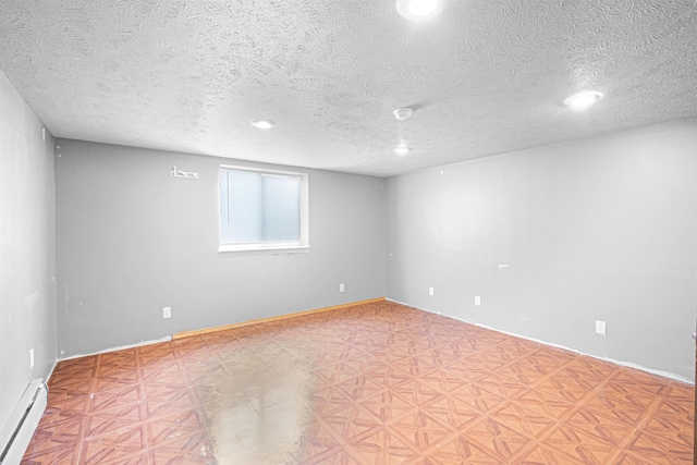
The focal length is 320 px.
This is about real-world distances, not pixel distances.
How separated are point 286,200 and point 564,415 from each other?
148 inches

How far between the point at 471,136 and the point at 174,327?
370 centimetres

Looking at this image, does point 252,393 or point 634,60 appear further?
point 252,393

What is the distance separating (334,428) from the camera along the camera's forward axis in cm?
190

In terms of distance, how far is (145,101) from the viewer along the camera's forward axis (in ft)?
6.97

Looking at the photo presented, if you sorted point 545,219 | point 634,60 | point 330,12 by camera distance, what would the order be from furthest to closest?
1. point 545,219
2. point 634,60
3. point 330,12

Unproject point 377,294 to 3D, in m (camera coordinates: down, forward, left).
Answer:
(1.03, 5.24, -0.48)

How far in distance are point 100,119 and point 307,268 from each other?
2.83 meters

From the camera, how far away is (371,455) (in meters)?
1.66

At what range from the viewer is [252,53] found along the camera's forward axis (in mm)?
1534

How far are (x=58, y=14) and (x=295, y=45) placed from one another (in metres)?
0.92

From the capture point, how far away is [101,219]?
314cm

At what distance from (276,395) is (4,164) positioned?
7.09 ft

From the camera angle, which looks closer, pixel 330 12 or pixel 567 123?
pixel 330 12

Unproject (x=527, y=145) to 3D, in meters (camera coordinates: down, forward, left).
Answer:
(-0.90, 3.27, -1.86)

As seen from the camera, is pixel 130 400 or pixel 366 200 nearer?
pixel 130 400

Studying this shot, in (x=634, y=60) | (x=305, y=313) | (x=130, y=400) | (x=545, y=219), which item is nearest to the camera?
(x=634, y=60)

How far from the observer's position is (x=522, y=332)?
3.51 meters

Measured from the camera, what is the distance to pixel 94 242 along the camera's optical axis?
311cm

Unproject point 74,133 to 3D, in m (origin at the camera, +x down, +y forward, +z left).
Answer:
(-0.88, 2.81, 2.44)

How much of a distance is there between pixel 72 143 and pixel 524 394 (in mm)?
4455

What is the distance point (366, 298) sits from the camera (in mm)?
5117

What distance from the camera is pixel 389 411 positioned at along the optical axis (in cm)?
207
